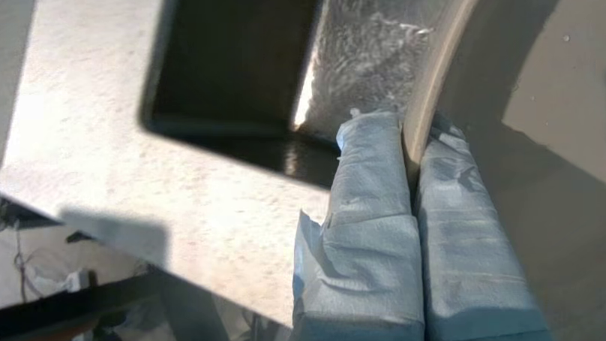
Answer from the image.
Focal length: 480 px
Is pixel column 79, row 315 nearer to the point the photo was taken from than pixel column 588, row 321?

Nope

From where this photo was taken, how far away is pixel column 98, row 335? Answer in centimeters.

~155.9 cm

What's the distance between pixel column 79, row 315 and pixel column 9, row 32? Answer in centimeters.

~81.9 cm

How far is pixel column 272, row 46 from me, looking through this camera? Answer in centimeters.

~54.1 cm

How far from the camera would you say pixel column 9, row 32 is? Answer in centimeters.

~48.8 cm

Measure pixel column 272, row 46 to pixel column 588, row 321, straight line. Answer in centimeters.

~44.2 cm

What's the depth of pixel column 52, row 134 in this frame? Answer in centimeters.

~46.5 cm

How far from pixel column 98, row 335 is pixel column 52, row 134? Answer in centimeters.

~127.6 cm

